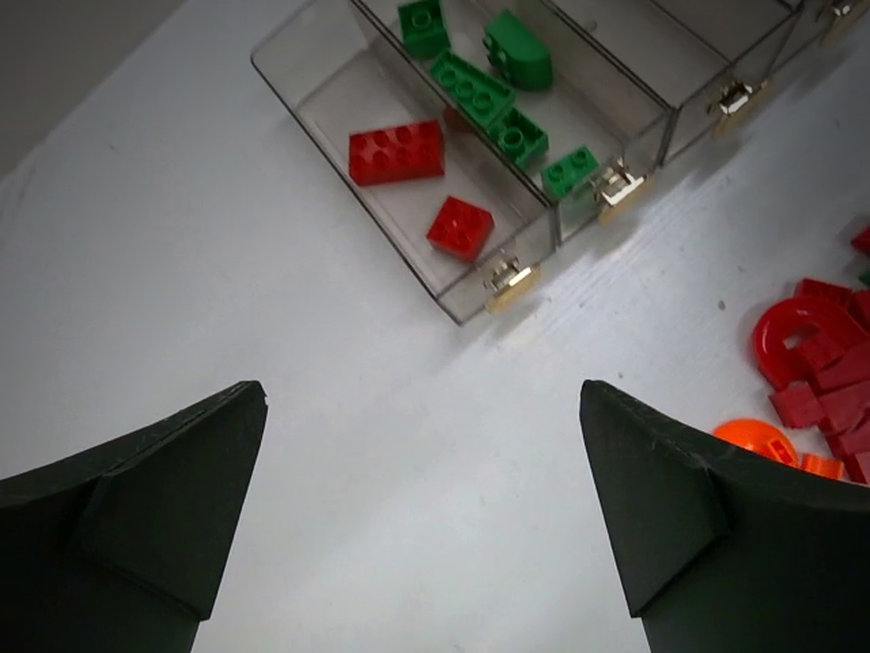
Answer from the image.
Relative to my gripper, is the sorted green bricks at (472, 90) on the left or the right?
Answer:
right
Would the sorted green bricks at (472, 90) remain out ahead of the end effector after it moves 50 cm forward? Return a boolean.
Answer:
false
